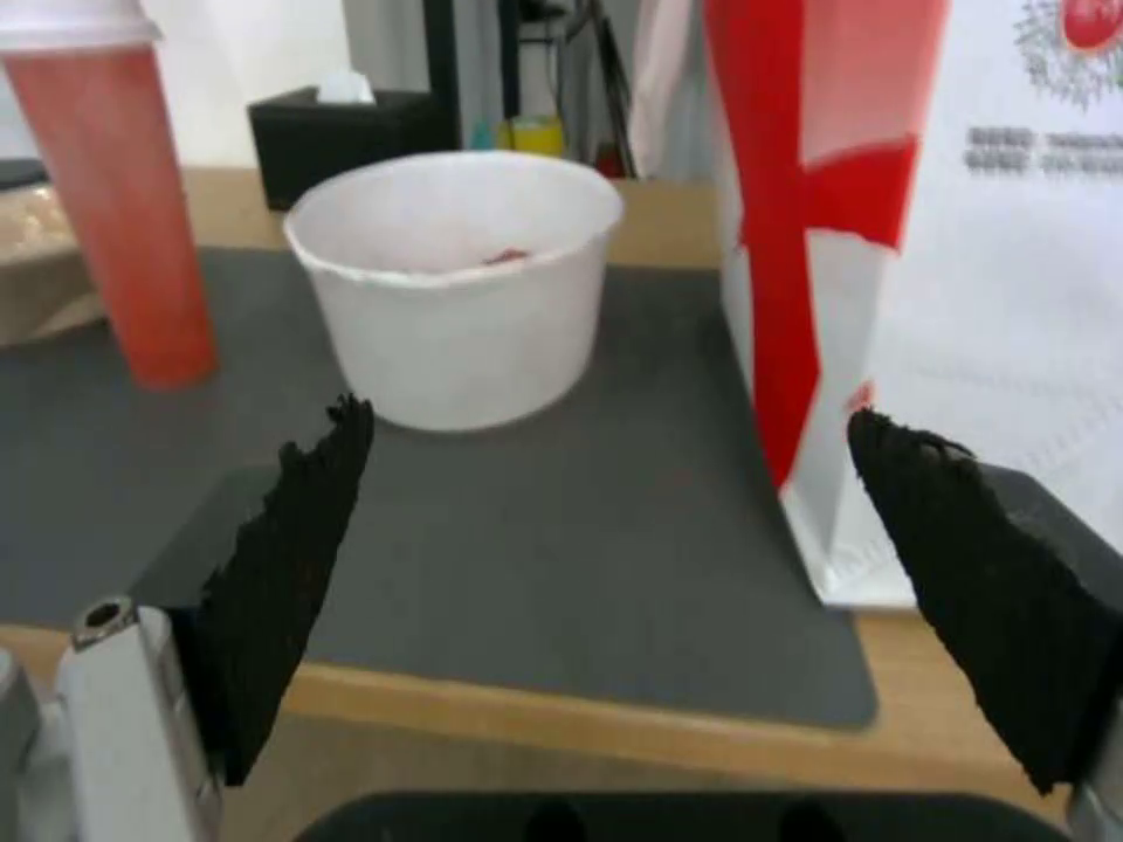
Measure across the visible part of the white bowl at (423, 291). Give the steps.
Physical span ≈ 18.2 cm
Edges: (315, 291), (600, 291)
Apparent span = 600 - 315 = 285 px
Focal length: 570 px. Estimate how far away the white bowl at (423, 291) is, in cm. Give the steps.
Distance from the camera = focal length × physical span / apparent span = 570 × 18.2 / 285 = 36.4 cm
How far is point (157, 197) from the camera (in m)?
0.38
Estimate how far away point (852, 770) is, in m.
0.25
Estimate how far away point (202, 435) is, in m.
0.39
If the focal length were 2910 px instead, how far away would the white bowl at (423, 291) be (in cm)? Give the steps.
Distance from the camera = focal length × physical span / apparent span = 2910 × 18.2 / 285 = 185.8 cm
